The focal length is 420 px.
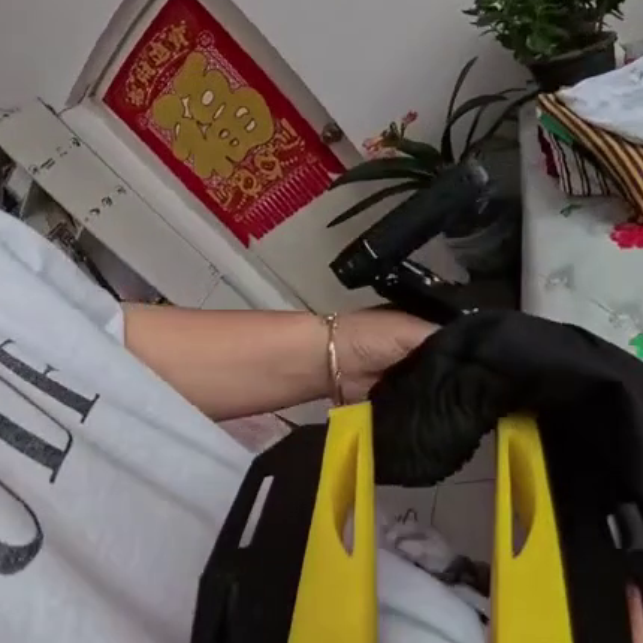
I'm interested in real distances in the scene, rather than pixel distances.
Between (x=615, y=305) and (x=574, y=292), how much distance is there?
0.07 metres

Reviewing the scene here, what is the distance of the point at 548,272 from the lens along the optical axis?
580mm

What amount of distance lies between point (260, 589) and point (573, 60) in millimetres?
1022

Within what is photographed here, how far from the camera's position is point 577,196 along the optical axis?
0.64 metres

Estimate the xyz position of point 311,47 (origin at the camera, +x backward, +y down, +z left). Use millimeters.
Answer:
(-1470, -1046, 80)

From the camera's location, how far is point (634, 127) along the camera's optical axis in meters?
0.48

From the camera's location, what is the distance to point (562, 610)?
0.05 metres

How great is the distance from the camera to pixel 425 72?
4.479 ft

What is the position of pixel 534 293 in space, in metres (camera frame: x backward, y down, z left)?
(-0.575, -0.052, -0.312)

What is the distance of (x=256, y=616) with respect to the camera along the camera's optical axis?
6.1cm

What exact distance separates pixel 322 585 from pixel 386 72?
1.68 metres

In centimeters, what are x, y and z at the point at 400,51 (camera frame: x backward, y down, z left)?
(-135.8, -97.5, -22.8)

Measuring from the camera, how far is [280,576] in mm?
68

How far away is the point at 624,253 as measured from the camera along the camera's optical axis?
0.49 m

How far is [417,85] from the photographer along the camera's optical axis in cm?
140.6
